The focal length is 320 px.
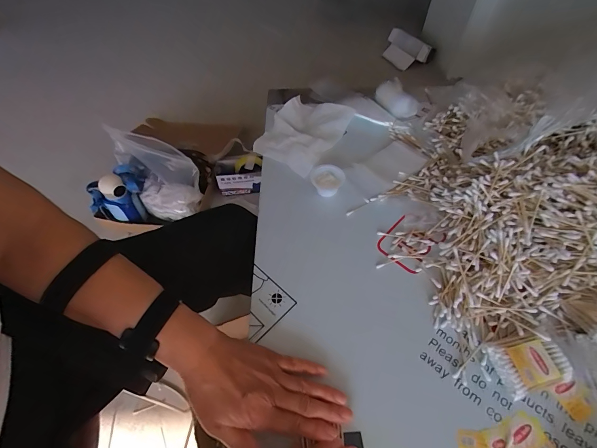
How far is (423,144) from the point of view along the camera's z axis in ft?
1.91

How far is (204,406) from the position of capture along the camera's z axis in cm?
30.1

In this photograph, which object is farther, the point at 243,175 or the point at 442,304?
the point at 243,175

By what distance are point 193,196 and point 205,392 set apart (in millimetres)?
721

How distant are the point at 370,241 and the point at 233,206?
8.58 inches

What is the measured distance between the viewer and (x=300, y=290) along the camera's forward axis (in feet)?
1.42

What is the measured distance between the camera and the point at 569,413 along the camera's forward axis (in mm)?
328

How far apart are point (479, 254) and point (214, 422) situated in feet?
1.18

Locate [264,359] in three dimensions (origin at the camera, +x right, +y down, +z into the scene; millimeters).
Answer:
(-37, 146, 342)

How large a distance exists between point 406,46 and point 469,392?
5.510 ft

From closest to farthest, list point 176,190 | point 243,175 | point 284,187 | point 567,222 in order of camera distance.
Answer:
point 567,222
point 284,187
point 176,190
point 243,175

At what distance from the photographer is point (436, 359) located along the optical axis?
363mm

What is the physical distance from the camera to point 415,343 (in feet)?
1.22

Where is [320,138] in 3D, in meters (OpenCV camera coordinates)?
(0.038, -0.152, 0.559)

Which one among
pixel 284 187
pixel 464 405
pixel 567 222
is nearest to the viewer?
pixel 464 405

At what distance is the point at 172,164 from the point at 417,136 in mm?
602

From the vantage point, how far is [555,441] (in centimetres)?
31.6

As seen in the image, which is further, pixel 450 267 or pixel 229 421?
pixel 450 267

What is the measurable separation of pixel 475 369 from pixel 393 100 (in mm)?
469

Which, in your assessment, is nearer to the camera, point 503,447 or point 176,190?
point 503,447

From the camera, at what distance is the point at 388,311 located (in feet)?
1.31

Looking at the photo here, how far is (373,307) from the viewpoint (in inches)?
16.05

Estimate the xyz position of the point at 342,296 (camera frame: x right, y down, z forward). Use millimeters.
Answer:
(59, 97, 425)
